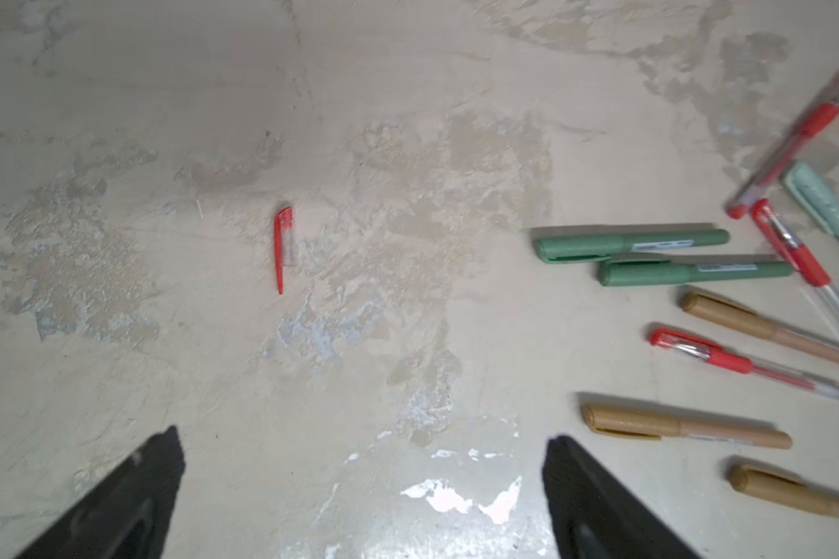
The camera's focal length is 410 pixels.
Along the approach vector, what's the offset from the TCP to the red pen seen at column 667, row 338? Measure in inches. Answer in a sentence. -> Moving straight along its axis, the tool tip reaches the level of the red pen seen at column 667, row 338 after 5.7 inches.
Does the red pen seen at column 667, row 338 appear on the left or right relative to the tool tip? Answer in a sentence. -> In this image, the red pen seen at column 667, row 338 sits on the gripper's right.
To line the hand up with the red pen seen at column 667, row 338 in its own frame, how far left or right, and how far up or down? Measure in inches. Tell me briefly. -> Shift 8.0 inches to the right and 3.7 inches down.
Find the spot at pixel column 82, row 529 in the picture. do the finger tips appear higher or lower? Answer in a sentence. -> The finger tips are higher in the picture.
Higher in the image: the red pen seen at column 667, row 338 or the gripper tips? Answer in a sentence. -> In the image, the red pen seen at column 667, row 338 appears higher than the gripper tips.
